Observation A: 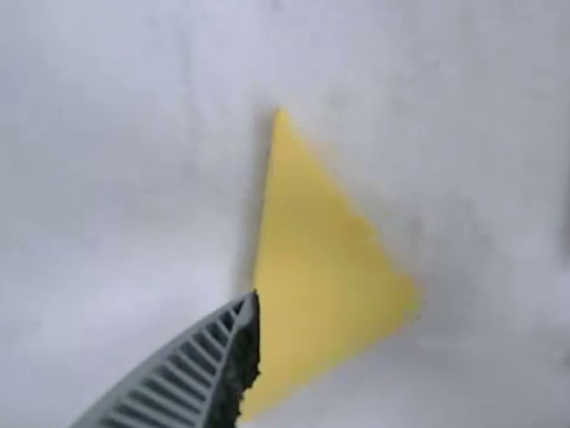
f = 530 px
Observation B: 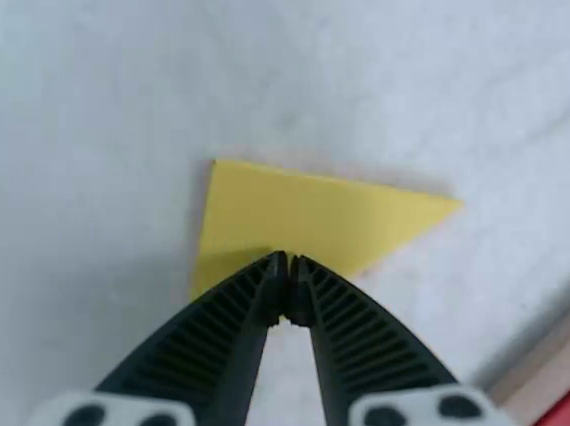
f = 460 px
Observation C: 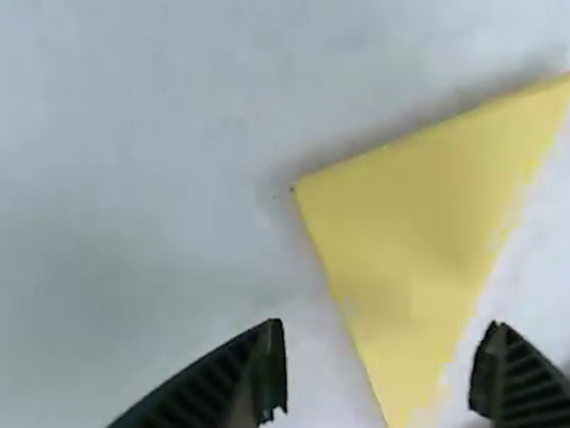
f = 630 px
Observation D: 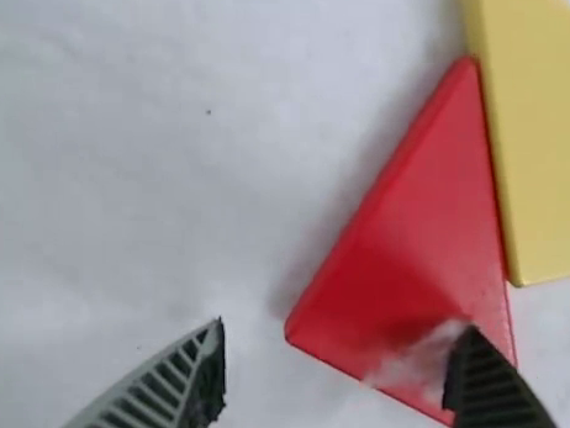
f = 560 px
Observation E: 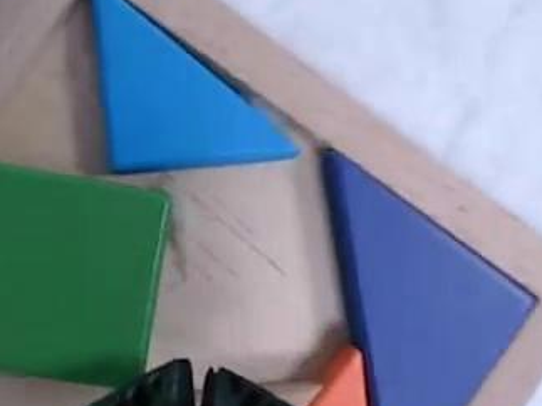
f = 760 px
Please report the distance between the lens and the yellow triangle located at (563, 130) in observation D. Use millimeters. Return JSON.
{"estimate_mm": 104}
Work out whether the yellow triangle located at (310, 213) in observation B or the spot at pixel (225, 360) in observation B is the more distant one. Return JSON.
{"estimate": "yellow triangle located at (310, 213) in observation B"}
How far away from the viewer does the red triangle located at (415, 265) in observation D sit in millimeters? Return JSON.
{"estimate_mm": 112}
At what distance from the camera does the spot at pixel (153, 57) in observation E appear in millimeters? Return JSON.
{"estimate_mm": 141}
